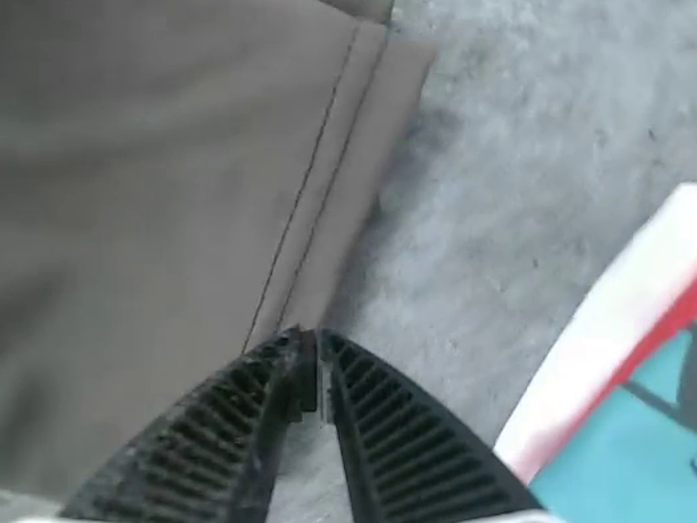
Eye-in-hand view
Measure the spot at (109, 144) to the spot at (17, 145), straight line. [inches] Format: JSON Answer: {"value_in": 1.0}
i need the depth for the spot at (109, 144)
[inches] Format: JSON Answer: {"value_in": 6.6}
Distance of the spot at (290, 513) from the lens? [inches] Format: JSON Answer: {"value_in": 7.8}
What depth would a depth sensor at the camera report for the spot at (238, 304)? [inches] Format: JSON Answer: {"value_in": 7.0}
